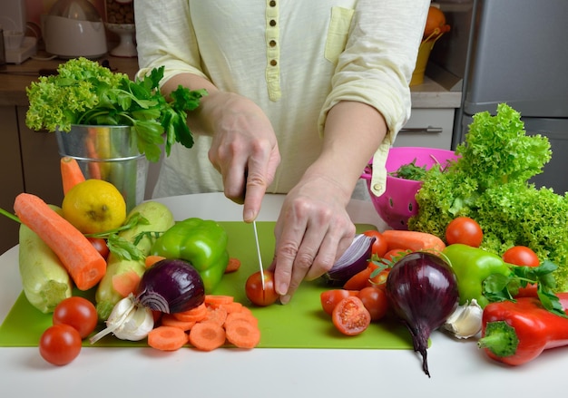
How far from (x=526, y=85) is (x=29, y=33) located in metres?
2.04

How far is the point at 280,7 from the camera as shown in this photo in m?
1.40

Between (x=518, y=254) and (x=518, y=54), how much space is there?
4.66 ft

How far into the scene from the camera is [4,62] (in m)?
2.50

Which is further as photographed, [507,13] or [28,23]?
[28,23]

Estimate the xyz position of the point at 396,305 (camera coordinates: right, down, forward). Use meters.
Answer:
(0.16, 0.15, 0.92)

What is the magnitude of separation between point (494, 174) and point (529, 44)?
133 cm

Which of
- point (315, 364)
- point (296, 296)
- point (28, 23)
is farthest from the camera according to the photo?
point (28, 23)

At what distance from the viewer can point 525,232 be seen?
106 cm

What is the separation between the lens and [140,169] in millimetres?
1227

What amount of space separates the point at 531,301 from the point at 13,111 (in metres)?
1.85

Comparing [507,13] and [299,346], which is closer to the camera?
[299,346]

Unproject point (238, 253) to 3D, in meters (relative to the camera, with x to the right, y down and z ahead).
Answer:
(-0.08, 0.10, 1.20)

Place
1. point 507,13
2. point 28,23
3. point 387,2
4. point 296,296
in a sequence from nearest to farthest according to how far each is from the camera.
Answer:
point 296,296, point 387,2, point 507,13, point 28,23

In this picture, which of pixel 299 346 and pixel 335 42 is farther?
pixel 335 42

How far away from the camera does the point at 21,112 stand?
2219 millimetres

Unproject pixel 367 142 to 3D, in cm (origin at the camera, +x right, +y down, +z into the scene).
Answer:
(15, -10, 118)

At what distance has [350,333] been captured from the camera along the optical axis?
3.04 ft

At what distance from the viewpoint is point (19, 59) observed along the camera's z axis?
99.7 inches

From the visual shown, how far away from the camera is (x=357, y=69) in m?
1.32

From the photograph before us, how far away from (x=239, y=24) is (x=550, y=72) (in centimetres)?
132

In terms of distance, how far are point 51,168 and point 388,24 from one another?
148 cm

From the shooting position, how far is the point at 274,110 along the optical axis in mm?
1495
